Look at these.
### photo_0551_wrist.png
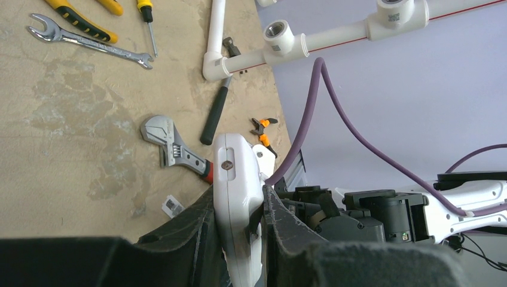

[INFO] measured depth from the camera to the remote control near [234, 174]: 10.8 centimeters.
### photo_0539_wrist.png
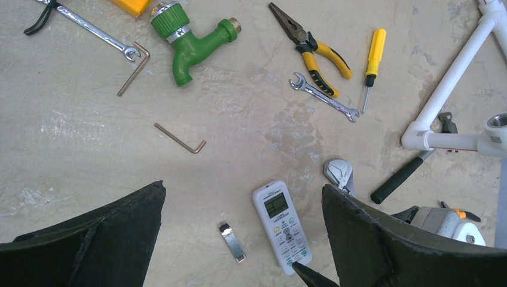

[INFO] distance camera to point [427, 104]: 46.8 centimeters.
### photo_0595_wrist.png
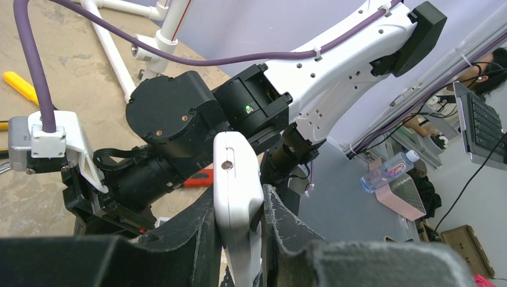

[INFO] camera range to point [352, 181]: 81.0 centimeters.
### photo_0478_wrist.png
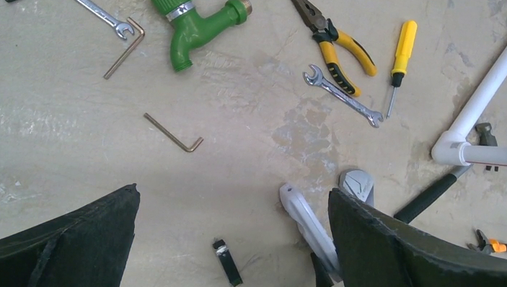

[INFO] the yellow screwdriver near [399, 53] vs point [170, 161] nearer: Point [170, 161].
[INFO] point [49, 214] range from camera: 27.2 centimeters.
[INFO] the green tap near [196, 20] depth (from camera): 29.8 centimeters.
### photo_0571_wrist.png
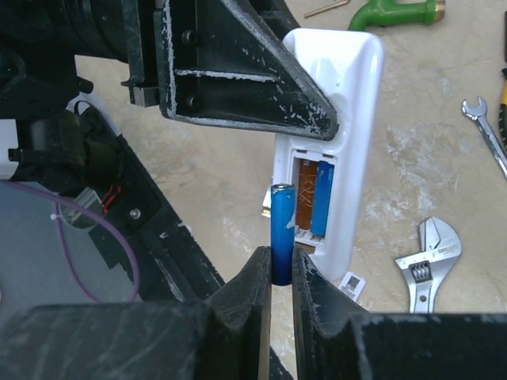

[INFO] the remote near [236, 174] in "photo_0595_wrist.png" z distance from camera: 10.8 centimeters.
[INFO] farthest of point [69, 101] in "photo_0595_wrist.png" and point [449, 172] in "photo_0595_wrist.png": Point [449, 172] in "photo_0595_wrist.png".
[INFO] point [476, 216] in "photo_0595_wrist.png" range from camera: 224.3 centimeters.
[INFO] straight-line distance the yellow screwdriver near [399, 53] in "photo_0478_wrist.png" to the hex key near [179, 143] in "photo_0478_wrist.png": 32.5 centimeters.
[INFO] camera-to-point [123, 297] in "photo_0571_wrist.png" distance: 47.6 centimeters.
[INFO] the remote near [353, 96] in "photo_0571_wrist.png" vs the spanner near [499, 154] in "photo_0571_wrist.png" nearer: The remote.
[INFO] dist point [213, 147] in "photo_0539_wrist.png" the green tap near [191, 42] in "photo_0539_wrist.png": 12.7 centimeters.
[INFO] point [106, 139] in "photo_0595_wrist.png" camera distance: 44.2 centimeters.
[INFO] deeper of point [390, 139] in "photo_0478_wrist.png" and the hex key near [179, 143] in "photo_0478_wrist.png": Point [390, 139] in "photo_0478_wrist.png".
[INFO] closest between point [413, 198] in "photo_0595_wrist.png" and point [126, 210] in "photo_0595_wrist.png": Point [126, 210] in "photo_0595_wrist.png".
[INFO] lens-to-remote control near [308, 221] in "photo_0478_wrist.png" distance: 33.4 centimeters.
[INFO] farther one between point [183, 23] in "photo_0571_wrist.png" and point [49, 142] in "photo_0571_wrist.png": Point [49, 142] in "photo_0571_wrist.png".
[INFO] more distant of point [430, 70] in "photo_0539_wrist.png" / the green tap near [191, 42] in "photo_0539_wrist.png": Point [430, 70] in "photo_0539_wrist.png".
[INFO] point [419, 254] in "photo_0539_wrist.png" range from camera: 6.1 centimeters.
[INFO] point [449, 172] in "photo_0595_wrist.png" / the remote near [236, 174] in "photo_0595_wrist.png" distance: 277.7 centimeters.
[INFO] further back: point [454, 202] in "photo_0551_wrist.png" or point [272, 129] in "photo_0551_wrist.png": Point [272, 129] in "photo_0551_wrist.png".
